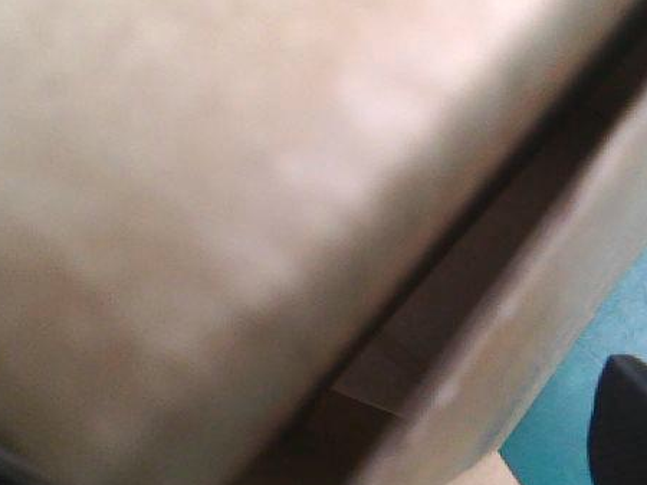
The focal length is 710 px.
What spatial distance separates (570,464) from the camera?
207 mm

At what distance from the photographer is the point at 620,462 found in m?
0.110

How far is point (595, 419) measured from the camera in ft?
0.397

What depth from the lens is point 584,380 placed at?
0.210 meters

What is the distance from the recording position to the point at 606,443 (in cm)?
11.6
